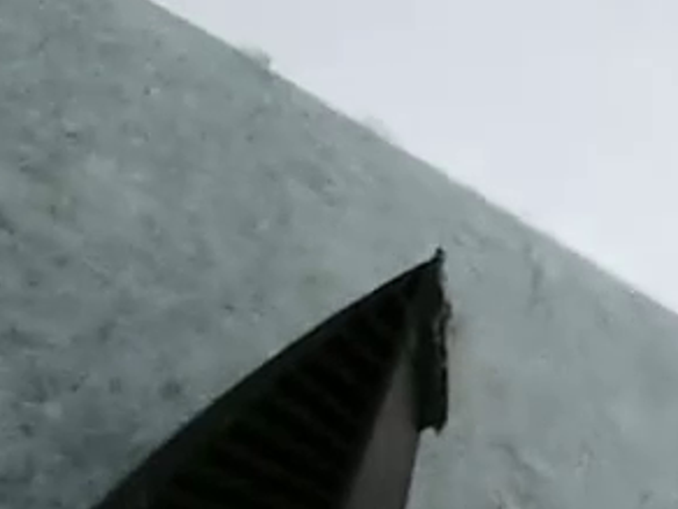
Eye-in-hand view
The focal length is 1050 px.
| distance from the spot at (282, 224) to the spot at (66, 342) (inches) | 4.3 |
| line length the spot at (105, 145) to the spot at (112, 324) (inches) | 3.2 |
| distance between the spot at (56, 507) and the spot at (249, 410) (inches) | 6.6 |
| the spot at (56, 507) observed depth (inches) | 10.2 |
| the spot at (96, 419) range from camera (inches) | 11.1 |
| lens-to-spot at (249, 410) distance (inches) | 4.2 |
| the spot at (282, 224) observed depth (inches) | 15.2 |
| camera-to-spot at (112, 324) distance (inches) | 12.2 |
